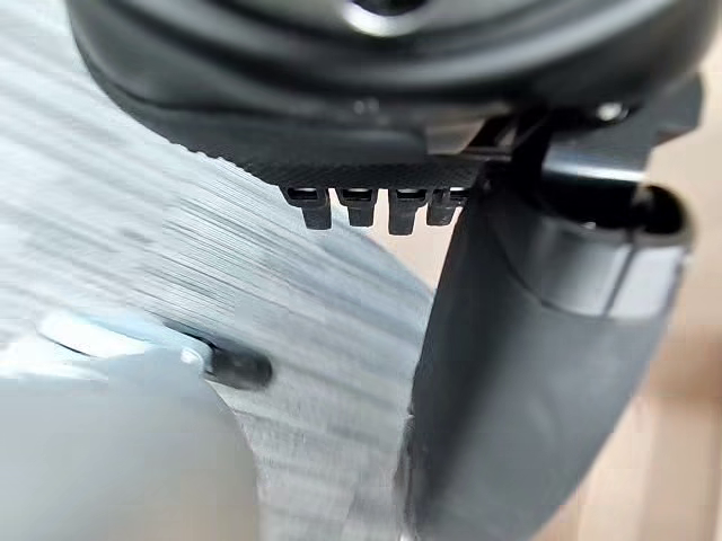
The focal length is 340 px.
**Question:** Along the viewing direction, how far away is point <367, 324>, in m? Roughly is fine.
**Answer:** Around 0.65 m.

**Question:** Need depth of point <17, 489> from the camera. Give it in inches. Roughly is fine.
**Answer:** Around 4 in.

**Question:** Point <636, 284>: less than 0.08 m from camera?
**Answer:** Yes.

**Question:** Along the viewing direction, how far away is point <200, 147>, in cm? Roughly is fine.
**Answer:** Around 6 cm.

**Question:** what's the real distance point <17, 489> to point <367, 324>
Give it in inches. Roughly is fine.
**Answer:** Around 22 in.

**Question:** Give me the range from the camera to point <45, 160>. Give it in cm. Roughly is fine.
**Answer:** Around 49 cm.

